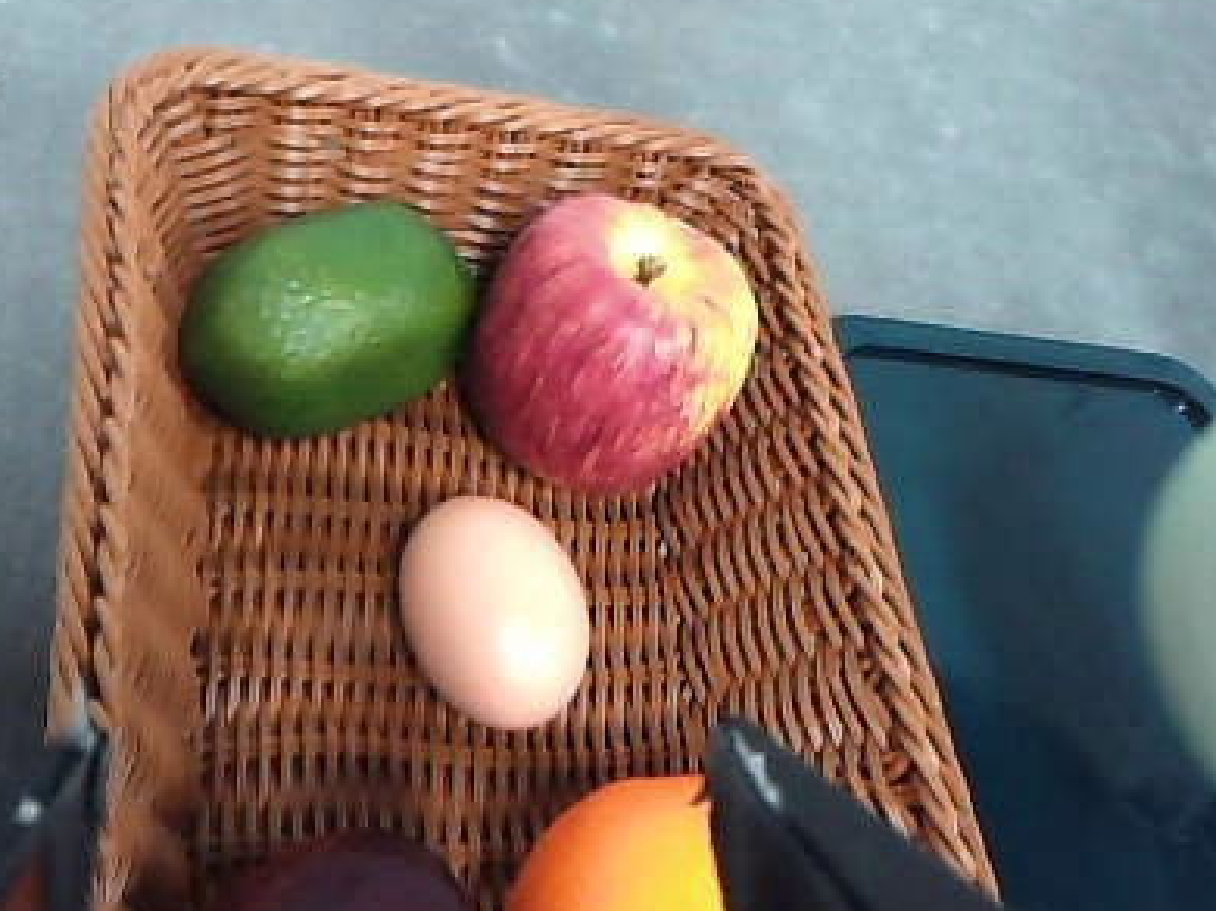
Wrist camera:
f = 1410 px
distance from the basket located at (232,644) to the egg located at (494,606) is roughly 65 mm
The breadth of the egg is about 44 mm.
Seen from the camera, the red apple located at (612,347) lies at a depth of 341 mm.
